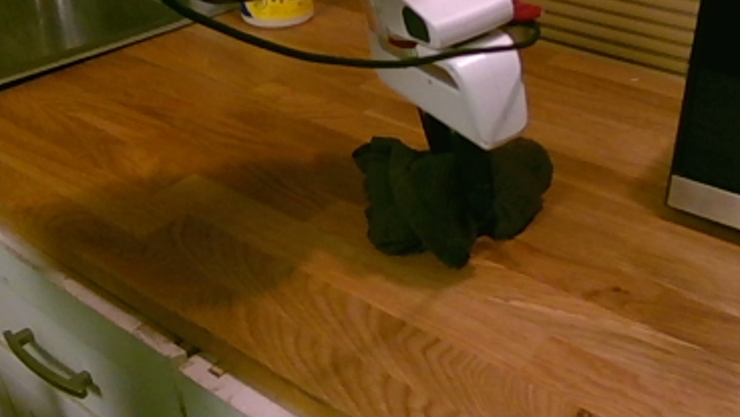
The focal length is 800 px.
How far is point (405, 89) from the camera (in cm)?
66.1
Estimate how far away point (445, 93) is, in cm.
58.3
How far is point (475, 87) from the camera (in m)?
0.531
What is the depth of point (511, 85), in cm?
54.2
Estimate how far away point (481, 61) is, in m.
0.531
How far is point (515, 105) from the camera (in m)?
0.547
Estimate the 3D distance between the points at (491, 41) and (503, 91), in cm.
3.5
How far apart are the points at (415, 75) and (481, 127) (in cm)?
10.6
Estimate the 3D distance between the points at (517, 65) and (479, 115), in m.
0.043
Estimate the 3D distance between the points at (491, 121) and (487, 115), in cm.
0.5
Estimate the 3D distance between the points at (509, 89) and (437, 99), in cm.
7.8
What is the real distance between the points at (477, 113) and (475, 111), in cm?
0.2
